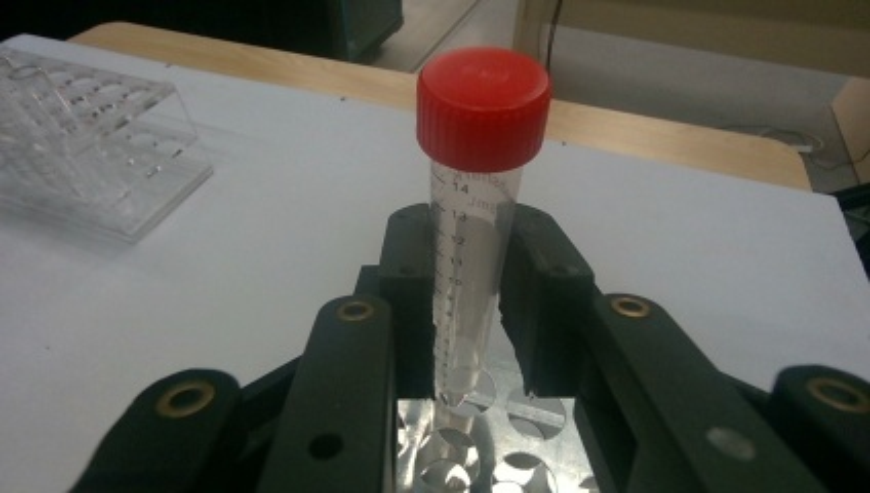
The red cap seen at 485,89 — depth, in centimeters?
6.1 cm
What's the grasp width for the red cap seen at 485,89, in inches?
0.7 in
